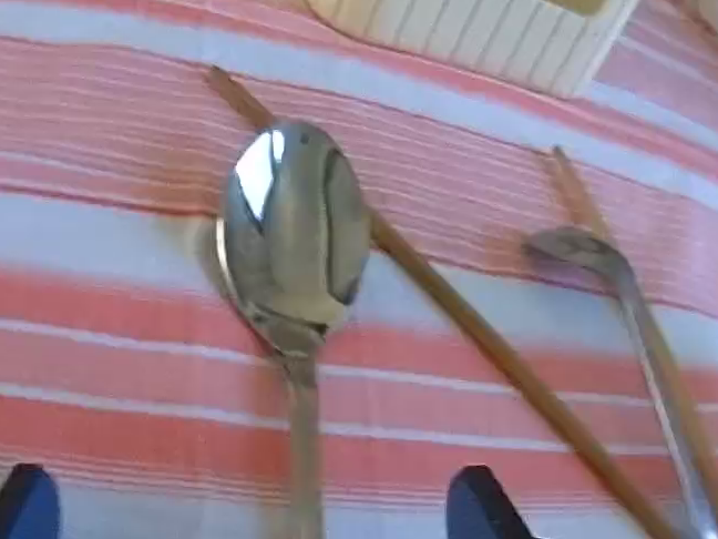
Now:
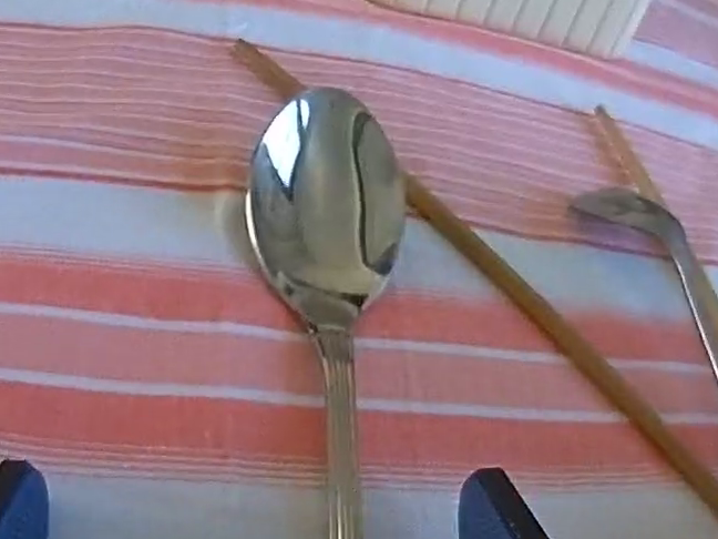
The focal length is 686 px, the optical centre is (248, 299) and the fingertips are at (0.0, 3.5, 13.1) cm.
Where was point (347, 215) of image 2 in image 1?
[314, 248]
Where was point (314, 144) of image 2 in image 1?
[285, 179]
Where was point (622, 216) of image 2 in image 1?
[574, 255]
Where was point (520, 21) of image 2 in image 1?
[484, 59]
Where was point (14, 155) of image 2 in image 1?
out of view
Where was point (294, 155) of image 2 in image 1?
[266, 189]
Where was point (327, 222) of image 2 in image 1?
[296, 254]
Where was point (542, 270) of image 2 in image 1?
[496, 305]
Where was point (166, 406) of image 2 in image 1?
[141, 423]
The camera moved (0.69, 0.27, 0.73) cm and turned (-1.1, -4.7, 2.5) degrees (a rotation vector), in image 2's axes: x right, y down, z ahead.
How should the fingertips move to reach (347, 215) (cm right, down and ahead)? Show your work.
Same point in image 1: (314, 248)
Lens distortion: small
Corrected for the turn = (314, 248) rotated by (1.1, 4.7, -2.5) degrees = (369, 230)
Disparity in x = 369 − 347 = 22 px
Pixels from centre = 369 − 248 = 121 px
Depth = (focal length × move right − pixels from centre × move ahead) / disparity = (686 × 0.69 − 121 × 0.73) / 22 = (473.34 − 88.33) / 22 = 385.01 / 22 = 17.5 cm
Right of the camera = (x − centre x) × depth / focal length = (347 − 248) × 17.5 / 686 = 2.5 cm
Down from the camera = (y − centre y) × depth / focal length = (215 − 299) × 17.5 / 686 = -2.1 cm
From the fingertips = (right, down, depth) − fingertips = (2.5, -2.1, 17.5) − (0.0, 3.5, 13.1) = (2.5, -5.6, 4.4) cm
Between the fingers? no
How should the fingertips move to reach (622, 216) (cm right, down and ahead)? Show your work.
Same point in image 1: (574, 255)
Lens distortion: too large to triangulate
Estimated depth ≈ 19.4 cm
Right of the camera ≈ 11.9 cm
Down from the camera ≈ -2.6 cm
From the fingertips = (right, down, depth) − fingertips = (11.9, -2.6, 19.4) − (0.0, 3.5, 13.1) = (11.9, -6.1, 6.3) cm
Between the fingers? no
